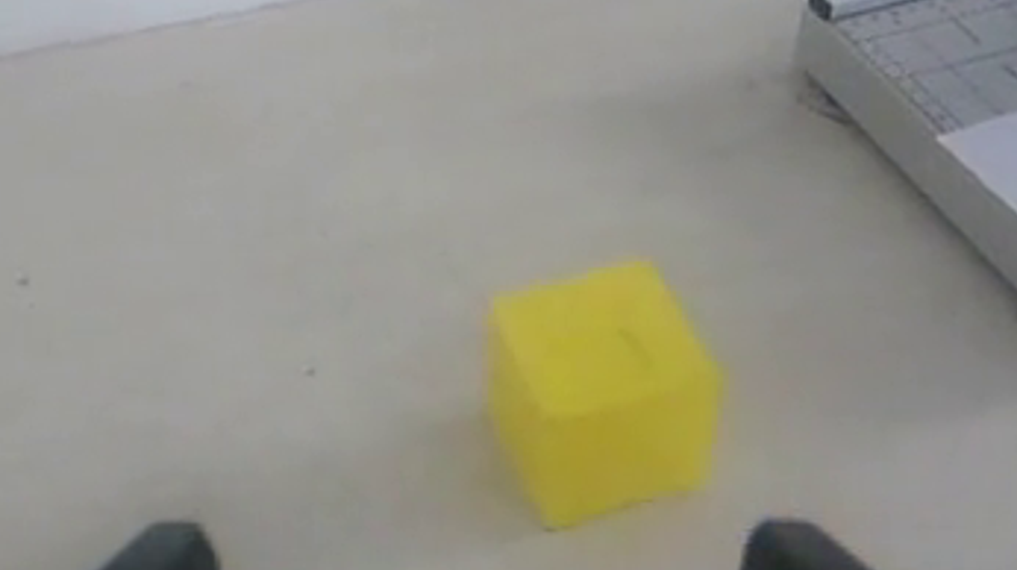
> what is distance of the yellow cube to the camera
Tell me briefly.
470 mm from the camera.
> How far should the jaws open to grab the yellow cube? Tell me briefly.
I'd say 82 mm.
